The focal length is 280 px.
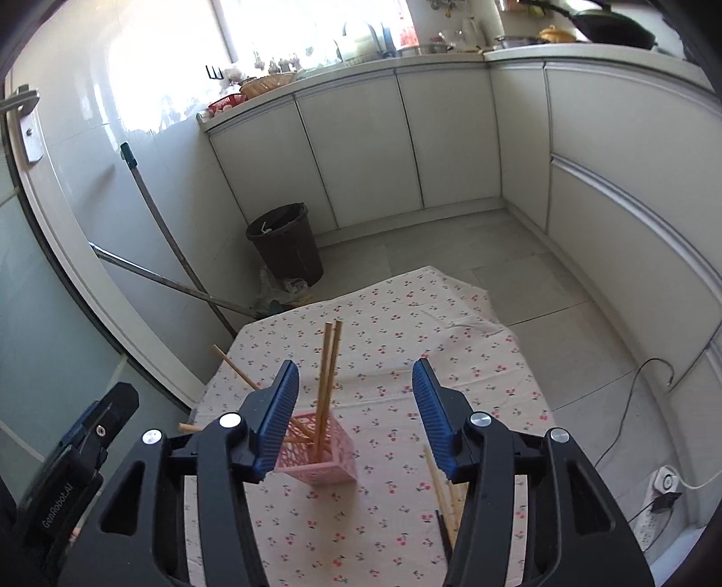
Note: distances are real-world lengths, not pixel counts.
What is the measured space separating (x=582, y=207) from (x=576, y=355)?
0.432 metres

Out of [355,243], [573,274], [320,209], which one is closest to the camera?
[573,274]

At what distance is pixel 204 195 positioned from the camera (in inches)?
34.16

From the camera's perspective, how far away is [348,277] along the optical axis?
1113 millimetres

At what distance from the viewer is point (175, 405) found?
46.2 centimetres

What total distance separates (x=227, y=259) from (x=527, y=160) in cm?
120.5

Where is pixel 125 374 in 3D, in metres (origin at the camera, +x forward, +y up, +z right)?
(0.354, -0.135, -0.411)

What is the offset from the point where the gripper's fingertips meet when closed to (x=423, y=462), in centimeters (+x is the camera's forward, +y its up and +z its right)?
(18.5, -18.0, 8.8)

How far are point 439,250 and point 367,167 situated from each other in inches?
17.71

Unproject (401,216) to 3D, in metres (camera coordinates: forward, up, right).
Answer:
(1.223, 0.372, 0.208)

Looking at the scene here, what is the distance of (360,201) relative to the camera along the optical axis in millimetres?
1158

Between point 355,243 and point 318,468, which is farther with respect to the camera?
point 355,243

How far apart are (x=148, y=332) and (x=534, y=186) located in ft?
4.087

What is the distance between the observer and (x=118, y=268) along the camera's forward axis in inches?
17.99

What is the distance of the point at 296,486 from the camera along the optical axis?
32.4 cm

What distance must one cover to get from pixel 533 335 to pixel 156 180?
1195mm

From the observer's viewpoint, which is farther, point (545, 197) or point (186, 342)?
point (545, 197)

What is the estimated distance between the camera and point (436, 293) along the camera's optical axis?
0.532 meters

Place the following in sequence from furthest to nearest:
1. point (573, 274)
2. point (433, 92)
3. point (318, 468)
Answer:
point (433, 92)
point (573, 274)
point (318, 468)

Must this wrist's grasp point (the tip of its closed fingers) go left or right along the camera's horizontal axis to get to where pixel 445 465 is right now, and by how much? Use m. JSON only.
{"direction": "right", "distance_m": 0.026}

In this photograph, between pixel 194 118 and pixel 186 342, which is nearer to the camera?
pixel 186 342

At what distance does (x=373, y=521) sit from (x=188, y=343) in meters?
0.658

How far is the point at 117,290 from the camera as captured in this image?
0.364 metres

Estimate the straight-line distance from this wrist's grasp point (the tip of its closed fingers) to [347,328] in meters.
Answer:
0.397

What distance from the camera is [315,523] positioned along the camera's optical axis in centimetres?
27.7

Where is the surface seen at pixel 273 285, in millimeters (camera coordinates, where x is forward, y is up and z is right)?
(1075, 51, -329)

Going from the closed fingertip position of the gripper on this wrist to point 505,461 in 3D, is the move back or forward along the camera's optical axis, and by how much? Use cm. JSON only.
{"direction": "back", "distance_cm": 7.2}
